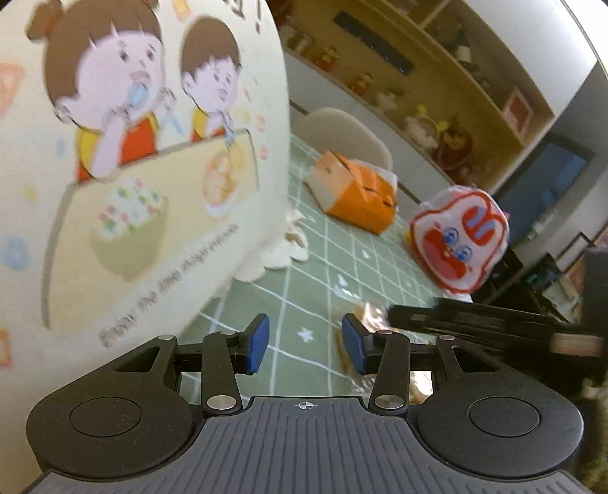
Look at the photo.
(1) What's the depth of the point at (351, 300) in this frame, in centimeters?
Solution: 30.6 cm
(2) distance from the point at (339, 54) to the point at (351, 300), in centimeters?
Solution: 135.7 cm
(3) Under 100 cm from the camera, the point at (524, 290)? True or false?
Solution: false
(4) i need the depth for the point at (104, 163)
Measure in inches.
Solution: 2.7 in
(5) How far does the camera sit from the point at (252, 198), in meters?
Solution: 0.192 m
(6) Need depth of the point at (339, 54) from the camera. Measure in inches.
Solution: 46.2 in
